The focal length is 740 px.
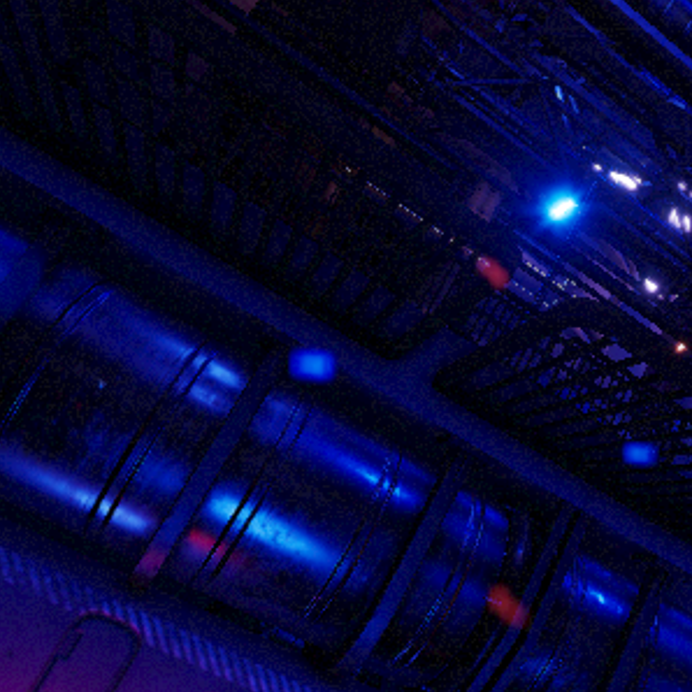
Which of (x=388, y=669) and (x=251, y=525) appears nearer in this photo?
(x=251, y=525)

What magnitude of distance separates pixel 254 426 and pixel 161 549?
1003mm

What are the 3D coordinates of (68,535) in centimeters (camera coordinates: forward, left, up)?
(811, 270, -196)

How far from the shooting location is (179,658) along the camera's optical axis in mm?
4823

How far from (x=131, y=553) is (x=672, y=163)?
43.5ft

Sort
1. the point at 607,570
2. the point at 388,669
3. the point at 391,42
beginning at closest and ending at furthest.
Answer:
the point at 388,669
the point at 607,570
the point at 391,42

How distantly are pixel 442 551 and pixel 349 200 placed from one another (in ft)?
9.64

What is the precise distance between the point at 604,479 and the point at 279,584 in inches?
99.4

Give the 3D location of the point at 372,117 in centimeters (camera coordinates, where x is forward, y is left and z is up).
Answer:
(588, -26, 171)

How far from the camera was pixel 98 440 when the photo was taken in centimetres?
519

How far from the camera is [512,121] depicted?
20.8 metres

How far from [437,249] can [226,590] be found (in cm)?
297

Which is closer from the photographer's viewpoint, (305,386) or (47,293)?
(47,293)

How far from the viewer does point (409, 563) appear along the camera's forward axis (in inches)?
205

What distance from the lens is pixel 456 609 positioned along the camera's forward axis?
17.5ft

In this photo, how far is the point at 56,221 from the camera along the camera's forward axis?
520 centimetres

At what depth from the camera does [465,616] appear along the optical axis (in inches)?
211

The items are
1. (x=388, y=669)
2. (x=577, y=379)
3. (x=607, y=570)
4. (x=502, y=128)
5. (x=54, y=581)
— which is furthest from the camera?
(x=502, y=128)

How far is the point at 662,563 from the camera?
213 inches

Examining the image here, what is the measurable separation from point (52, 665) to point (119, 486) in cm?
113

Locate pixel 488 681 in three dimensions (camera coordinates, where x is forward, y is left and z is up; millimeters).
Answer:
(5408, -1101, -2587)

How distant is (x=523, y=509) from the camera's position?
19.8 ft

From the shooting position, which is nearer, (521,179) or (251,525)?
(251,525)
